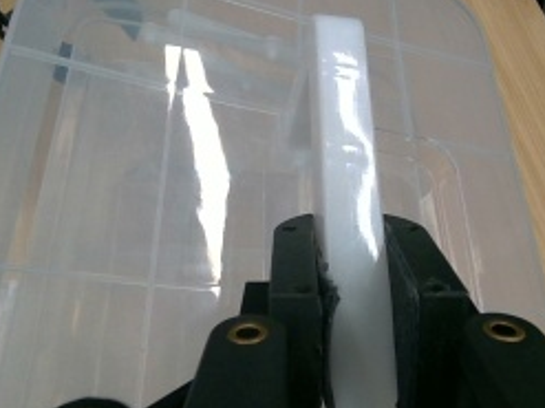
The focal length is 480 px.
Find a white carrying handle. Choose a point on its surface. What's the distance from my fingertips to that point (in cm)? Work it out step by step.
Where the fingertips would meet: pixel (343, 248), depth ≈ 11.2 cm
White carrying handle: pixel (340, 133), depth ≈ 11.1 cm
Forward = object depth − fingertip depth = 11.1 − 11.2 = -0.1 cm
Right of the fingertips ≈ -0.1 cm
Down from the fingertips ≈ -2.7 cm
Straight-line distance = √(forward² + right² + down²) = √((-0.1)² + (-0.1)² + (-2.7)²) = 2.7 cm
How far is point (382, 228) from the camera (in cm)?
9.6
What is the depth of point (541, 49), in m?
0.500
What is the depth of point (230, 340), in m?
0.069
